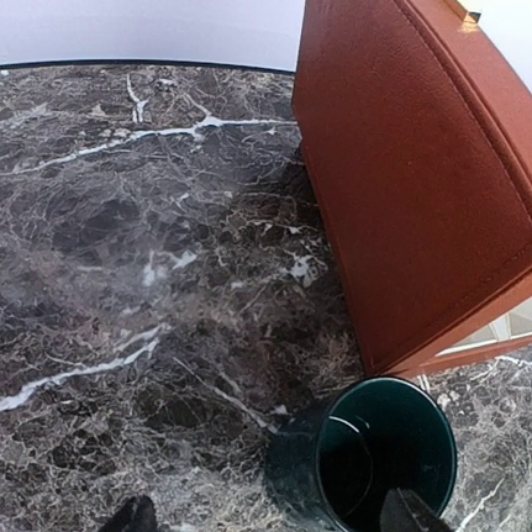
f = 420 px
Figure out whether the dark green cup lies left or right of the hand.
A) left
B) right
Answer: B)
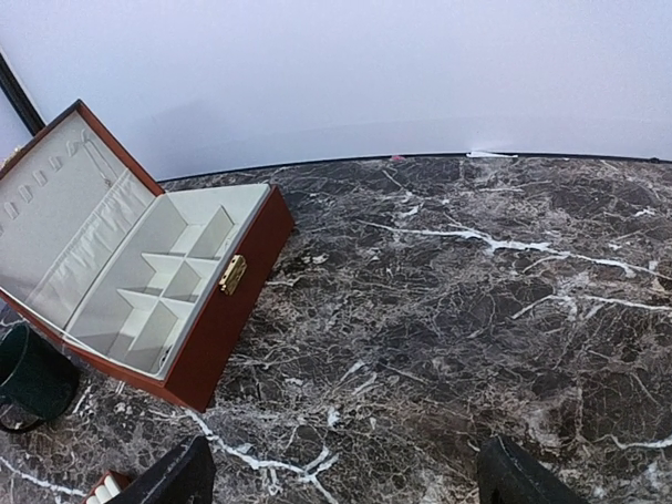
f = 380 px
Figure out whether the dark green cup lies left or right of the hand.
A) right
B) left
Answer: B)
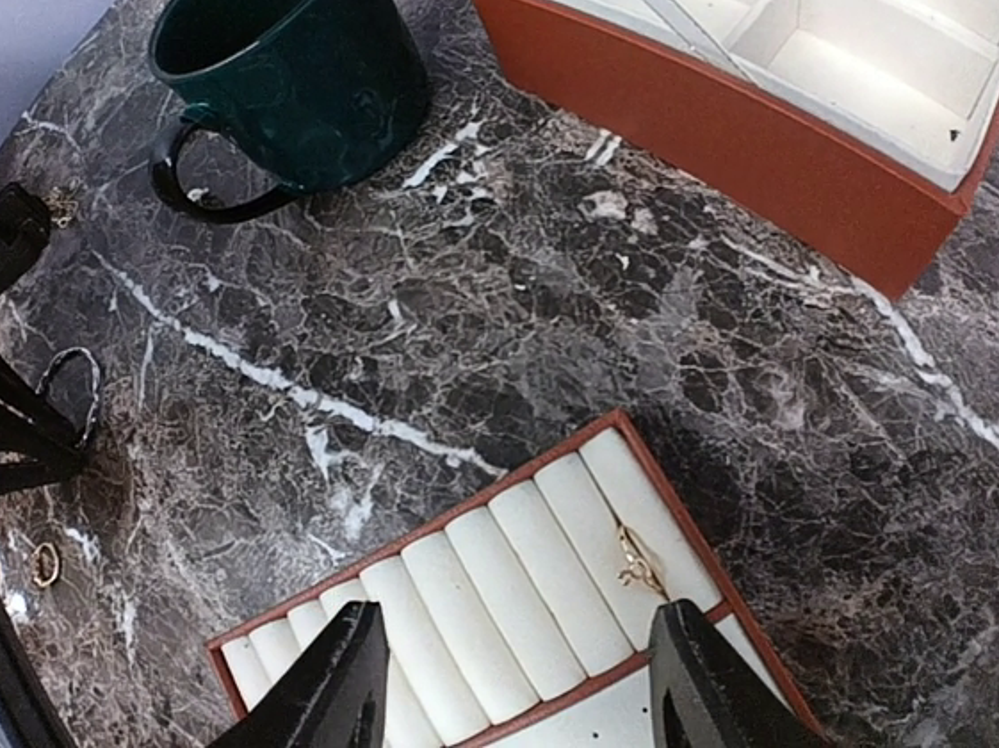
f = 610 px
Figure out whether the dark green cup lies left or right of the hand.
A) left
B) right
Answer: A)
